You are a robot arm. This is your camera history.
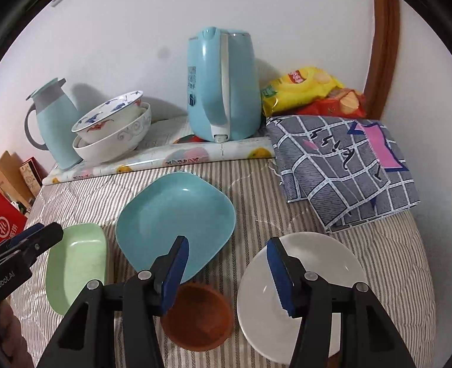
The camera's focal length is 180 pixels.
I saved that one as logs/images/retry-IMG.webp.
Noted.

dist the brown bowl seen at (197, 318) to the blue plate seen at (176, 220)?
Approximately 0.128 m.

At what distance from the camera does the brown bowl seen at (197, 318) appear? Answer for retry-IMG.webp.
Approximately 0.148 m.

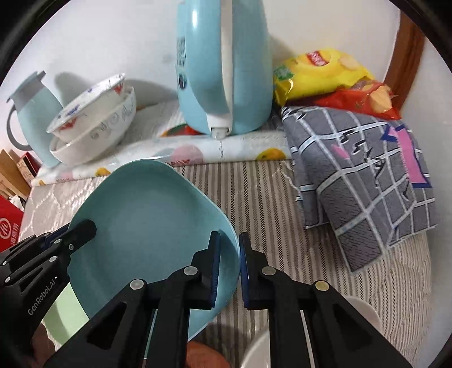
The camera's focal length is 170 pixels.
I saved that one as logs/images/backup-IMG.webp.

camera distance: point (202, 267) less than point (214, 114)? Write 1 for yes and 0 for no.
1

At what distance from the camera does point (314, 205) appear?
Approximately 0.164 m.

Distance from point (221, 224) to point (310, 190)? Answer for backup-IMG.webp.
Approximately 0.104 m.

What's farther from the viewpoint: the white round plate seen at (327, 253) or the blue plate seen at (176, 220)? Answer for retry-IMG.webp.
The blue plate.

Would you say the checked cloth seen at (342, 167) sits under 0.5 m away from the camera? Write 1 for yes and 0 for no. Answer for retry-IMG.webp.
1

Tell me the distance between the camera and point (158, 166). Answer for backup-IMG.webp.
Approximately 0.133 m.

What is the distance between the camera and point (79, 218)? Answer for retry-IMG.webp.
Approximately 0.252 m.

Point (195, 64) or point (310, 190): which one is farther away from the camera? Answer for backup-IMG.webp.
Point (310, 190).

